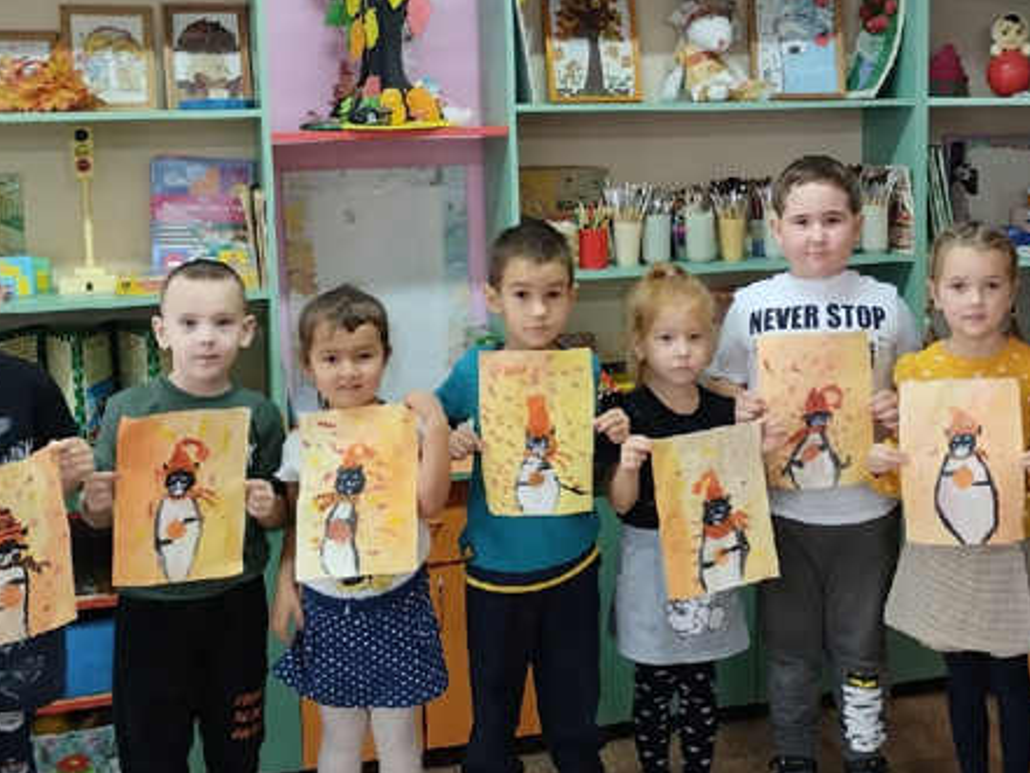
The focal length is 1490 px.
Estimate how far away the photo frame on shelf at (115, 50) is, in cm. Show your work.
Endpoints: (109, 6), (109, 108)
Real span ≈ 22.3 cm
Span in pixels = 108 - 6 = 102 px
Distance = focal length · real span / span in pixels = 1490 · 22.3 / 102 = 325.8 cm
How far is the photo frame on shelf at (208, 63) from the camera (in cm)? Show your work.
Endpoints: (208, 4), (208, 109)
Real span ≈ 23.2 cm
Span in pixels = 109 - 4 = 105 px
Distance = focal length · real span / span in pixels = 1490 · 23.2 / 105 = 329.2 cm
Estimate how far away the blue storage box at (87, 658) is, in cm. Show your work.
Endpoints: (89, 620), (89, 697)
Real span ≈ 15.6 cm
Span in pixels = 697 - 620 = 77 px
Distance = focal length · real span / span in pixels = 1490 · 15.6 / 77 = 301.9 cm
